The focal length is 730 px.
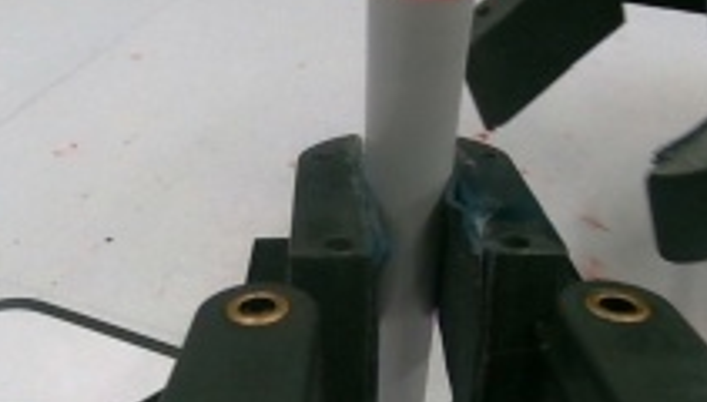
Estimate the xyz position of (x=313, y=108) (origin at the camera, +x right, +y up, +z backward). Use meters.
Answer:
(-0.016, 0.036, -0.291)

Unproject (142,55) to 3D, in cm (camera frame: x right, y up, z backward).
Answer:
(-9.2, 6.3, -32.5)

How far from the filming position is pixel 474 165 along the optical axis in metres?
0.080

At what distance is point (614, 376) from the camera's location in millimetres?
49

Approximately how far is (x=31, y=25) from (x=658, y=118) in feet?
0.925

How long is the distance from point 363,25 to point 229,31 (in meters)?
0.063

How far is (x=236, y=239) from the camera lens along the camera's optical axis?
0.742 ft

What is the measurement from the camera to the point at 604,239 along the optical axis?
231mm

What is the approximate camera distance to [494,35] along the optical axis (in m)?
0.143

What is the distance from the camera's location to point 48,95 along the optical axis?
29.4cm

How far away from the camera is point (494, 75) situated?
0.483 feet

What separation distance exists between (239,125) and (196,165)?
0.099 ft

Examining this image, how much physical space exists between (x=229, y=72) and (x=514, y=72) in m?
0.187

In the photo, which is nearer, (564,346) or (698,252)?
(564,346)

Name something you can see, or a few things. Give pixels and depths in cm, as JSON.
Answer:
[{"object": "white marker", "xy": [413, 112], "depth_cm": 7.0}]

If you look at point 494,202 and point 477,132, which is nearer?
point 494,202

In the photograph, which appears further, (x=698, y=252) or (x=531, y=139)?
(x=531, y=139)

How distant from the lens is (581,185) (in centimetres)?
25.4
